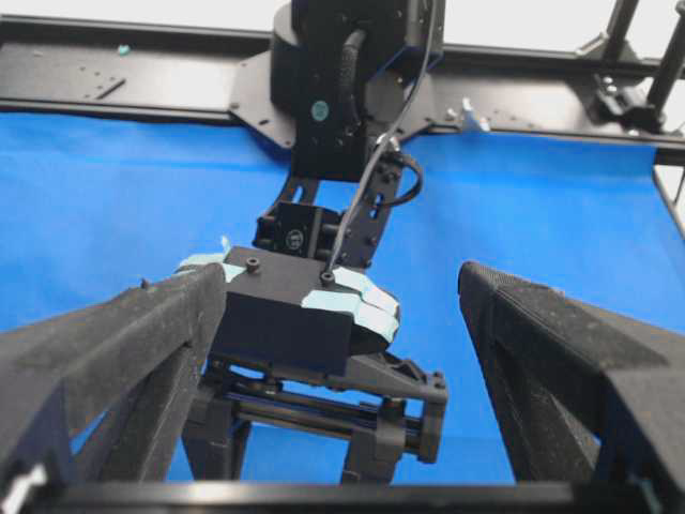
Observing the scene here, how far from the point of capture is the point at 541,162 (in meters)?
0.644

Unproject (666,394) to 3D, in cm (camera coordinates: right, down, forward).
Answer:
(4.4, 1.9, 8.8)

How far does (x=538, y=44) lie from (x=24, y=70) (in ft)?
1.975

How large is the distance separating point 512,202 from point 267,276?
15.69 inches

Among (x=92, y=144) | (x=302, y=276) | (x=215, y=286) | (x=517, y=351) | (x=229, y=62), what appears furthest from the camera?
(x=229, y=62)

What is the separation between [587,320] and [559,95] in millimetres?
704

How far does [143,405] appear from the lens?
0.134 m

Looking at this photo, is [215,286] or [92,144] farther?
[92,144]

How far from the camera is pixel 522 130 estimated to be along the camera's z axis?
681 millimetres

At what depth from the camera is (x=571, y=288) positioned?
0.543m

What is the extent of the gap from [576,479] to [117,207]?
519 mm

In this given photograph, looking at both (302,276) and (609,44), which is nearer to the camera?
(302,276)

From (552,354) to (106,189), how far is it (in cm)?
54.6

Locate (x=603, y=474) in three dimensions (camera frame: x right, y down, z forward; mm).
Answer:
(37, 30, 92)

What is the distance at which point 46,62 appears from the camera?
748 mm

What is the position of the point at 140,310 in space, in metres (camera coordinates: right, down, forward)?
(-0.034, 0.010, 0.123)

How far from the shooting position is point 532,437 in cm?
12.7

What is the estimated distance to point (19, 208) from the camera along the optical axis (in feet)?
1.878

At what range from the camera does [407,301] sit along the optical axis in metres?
0.523

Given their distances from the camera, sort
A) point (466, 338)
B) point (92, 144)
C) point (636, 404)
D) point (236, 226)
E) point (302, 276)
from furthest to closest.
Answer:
point (92, 144), point (236, 226), point (466, 338), point (302, 276), point (636, 404)

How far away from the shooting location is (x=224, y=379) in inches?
11.92

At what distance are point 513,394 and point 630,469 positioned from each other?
4.8 centimetres

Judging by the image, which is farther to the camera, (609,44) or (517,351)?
(609,44)
